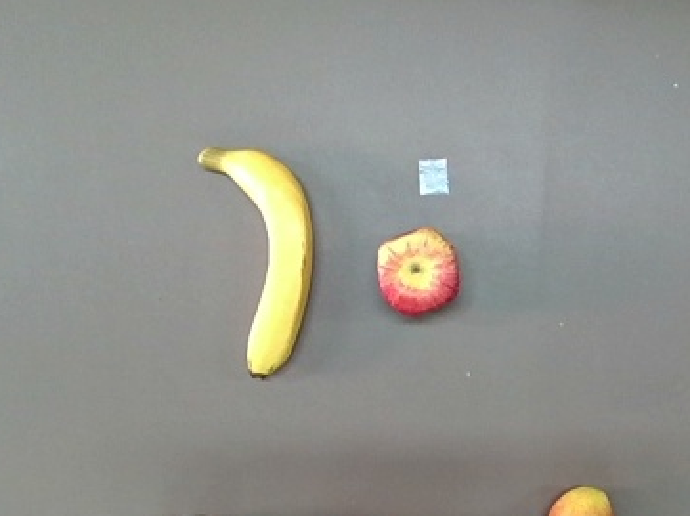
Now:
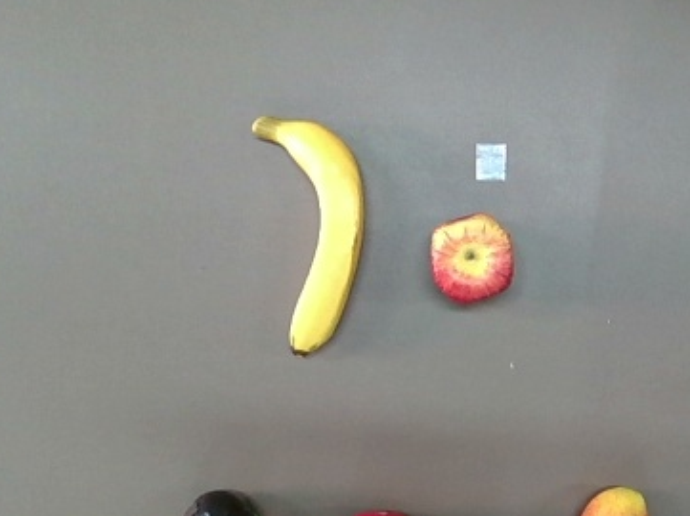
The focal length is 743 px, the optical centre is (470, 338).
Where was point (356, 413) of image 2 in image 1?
[319, 431]
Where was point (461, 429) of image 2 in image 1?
[423, 440]
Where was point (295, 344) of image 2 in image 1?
[253, 368]
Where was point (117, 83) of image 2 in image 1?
[64, 124]
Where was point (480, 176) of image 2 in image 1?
[424, 191]
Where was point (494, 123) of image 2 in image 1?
[433, 138]
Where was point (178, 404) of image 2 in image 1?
[143, 433]
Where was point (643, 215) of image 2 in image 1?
[586, 218]
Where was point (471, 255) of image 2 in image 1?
[415, 268]
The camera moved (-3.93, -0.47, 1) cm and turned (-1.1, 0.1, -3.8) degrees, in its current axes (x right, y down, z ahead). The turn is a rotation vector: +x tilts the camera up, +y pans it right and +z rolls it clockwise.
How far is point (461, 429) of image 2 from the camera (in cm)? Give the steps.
In image 1: (423, 440)
Lens distortion: small
Without the rotation = (423, 440) rotated by (1.1, -0.1, 3.8) degrees = (416, 422)
Parallax in x = 416 - 461 = -45 px
Pixels from centre = 416 - 470 = -54 px
Depth = (focal length * move right - pixels from centre * move ahead) / parallax = (743 * (-3.93) - (-54) * 1) / (-45) = (-2919.99 - (-54)) / (-45) = -2865.99 / (-45) = 63.7 cm
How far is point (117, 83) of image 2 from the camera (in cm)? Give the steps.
In image 1: (64, 124)
Lens distortion: small
Without the rotation = (64, 124) rotated by (1.1, -0.1, 3.8) degrees = (75, 82)
Parallax in x = 75 - 117 = -42 px
Pixels from centre = 75 - 470 = -395 px
Depth = (focal length * move right - pixels from centre * move ahead) / parallax = (743 * (-3.93) - (-395) * 1) / (-42) = (-2919.99 - (-395)) / (-42) = -2524.99 / (-42) = 60.1 cm
